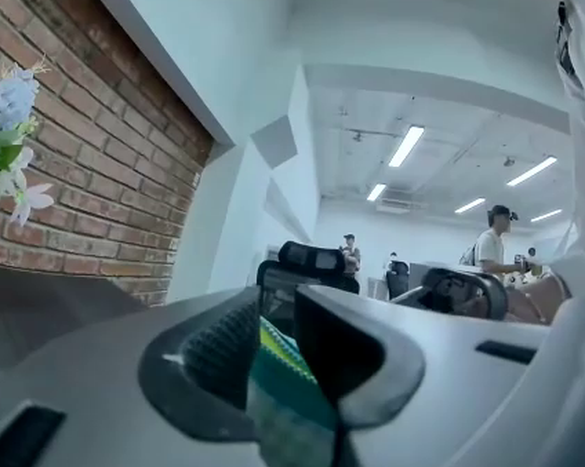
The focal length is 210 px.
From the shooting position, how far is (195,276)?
83.0cm

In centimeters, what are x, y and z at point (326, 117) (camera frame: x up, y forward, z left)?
(174.6, 283.9, -54.3)

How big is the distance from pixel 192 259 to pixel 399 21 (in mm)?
2075

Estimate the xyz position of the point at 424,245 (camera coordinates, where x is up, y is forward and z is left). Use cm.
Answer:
(-43.8, 513.7, -345.8)

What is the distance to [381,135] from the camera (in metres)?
3.038

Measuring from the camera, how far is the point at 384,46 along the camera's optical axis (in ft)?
3.135

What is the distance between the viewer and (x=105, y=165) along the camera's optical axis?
1.450 ft

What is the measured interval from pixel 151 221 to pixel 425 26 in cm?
213.2

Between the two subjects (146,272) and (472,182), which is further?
(472,182)

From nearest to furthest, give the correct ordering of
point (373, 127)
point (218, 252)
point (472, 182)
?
point (218, 252) < point (373, 127) < point (472, 182)

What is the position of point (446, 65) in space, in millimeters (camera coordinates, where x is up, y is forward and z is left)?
(999, 884, -1015)

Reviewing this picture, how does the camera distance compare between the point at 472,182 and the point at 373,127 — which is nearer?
the point at 373,127

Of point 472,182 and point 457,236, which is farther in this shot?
point 457,236

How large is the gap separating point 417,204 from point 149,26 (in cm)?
612.3

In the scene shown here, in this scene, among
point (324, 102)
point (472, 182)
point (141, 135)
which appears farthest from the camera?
point (472, 182)

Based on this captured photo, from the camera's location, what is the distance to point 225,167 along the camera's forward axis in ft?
2.884

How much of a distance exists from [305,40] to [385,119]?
2082mm

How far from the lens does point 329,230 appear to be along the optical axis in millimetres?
5383

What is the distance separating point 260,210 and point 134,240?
0.705m

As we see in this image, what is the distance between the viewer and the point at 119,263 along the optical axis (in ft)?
1.866

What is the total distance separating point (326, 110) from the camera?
8.791 feet

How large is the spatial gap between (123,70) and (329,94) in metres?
2.607

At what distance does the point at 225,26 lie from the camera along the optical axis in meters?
0.542
